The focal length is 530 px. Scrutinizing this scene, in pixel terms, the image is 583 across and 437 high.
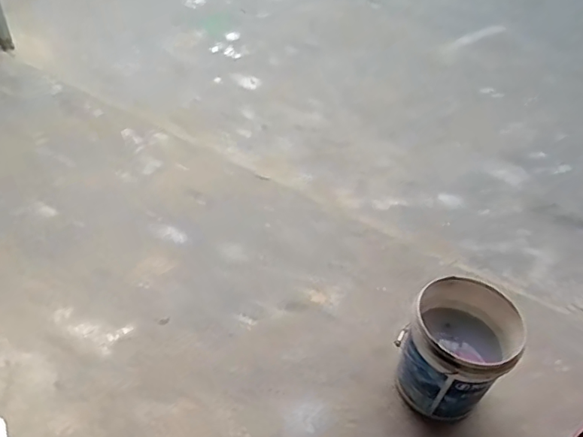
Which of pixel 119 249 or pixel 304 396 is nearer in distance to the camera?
pixel 304 396

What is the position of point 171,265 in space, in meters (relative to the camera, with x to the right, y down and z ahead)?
(-0.434, 0.171, 1.930)

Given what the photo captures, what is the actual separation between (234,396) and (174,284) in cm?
48.7

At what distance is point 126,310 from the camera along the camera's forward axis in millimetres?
1752

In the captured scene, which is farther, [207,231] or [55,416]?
[207,231]

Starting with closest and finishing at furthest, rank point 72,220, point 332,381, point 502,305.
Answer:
point 502,305, point 332,381, point 72,220

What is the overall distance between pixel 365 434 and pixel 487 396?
374 millimetres

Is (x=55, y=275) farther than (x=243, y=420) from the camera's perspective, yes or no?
Yes

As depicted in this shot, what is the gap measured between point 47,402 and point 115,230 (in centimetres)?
68.9

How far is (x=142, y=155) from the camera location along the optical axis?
217.5 centimetres

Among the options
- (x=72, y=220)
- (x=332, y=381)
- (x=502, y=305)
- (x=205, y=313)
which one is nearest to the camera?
(x=502, y=305)

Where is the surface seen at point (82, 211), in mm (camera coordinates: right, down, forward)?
(-798, -27, 2024)

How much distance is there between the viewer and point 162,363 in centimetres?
162.3

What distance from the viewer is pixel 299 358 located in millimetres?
1692

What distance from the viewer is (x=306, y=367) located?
1.673m

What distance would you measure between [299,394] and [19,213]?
122.9 centimetres

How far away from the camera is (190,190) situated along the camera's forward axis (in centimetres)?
208.1

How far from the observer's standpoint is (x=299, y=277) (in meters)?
1.881

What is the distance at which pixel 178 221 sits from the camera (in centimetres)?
202.3

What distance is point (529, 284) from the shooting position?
1.872m

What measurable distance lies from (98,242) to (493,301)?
1.374 metres

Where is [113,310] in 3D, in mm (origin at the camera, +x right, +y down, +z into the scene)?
(-586, 304, 1753)

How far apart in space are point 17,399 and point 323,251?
1.067m
